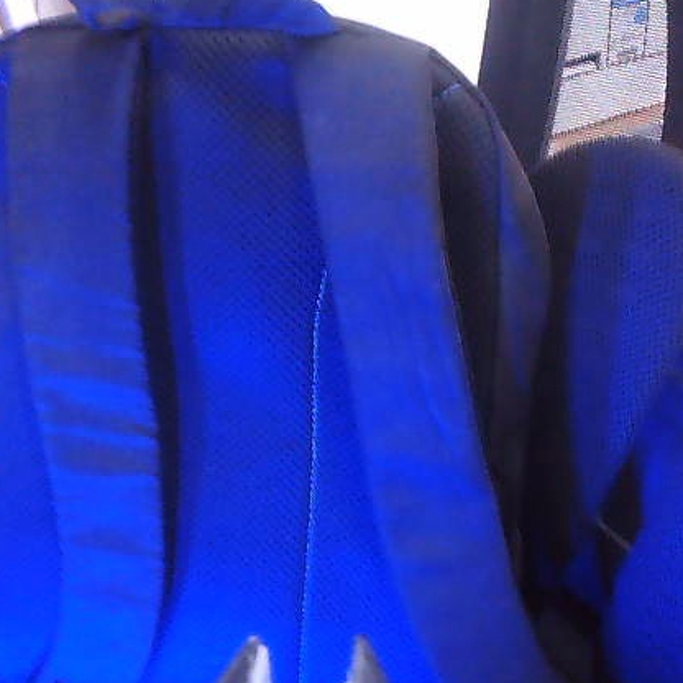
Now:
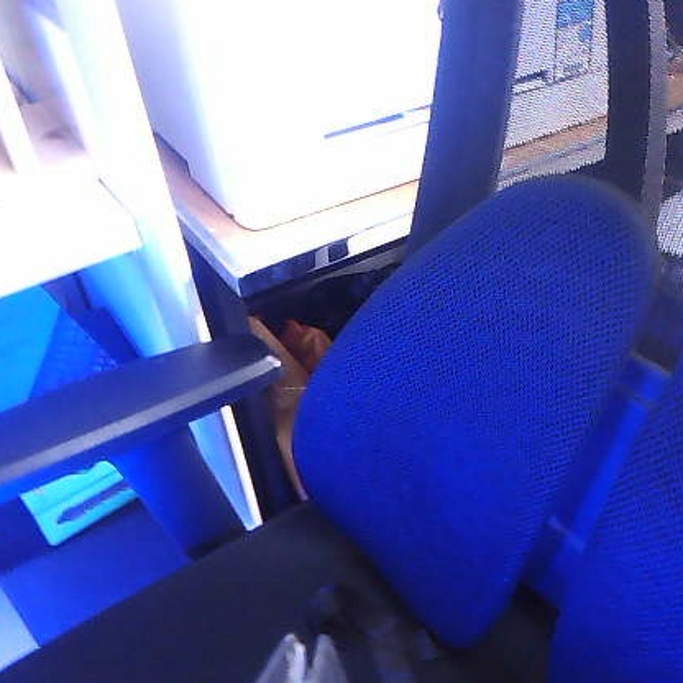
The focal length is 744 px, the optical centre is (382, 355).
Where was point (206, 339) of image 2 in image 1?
hidden
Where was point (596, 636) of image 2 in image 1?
[646, 641]
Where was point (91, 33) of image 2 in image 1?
hidden
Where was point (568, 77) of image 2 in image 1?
[623, 61]
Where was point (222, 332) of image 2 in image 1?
hidden
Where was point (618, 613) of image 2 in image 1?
[670, 615]
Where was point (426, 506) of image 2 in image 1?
hidden
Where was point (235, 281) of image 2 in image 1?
hidden
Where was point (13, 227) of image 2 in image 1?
hidden
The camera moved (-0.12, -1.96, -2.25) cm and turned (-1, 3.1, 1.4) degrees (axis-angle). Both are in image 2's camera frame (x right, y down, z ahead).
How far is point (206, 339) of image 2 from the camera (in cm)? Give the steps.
Match in image 1: hidden, so can't triangulate
Estimated depth: about 62.3 cm
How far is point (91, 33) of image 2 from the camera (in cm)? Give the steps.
Match in image 1: hidden, so can't triangulate
Estimated depth: about 48.2 cm
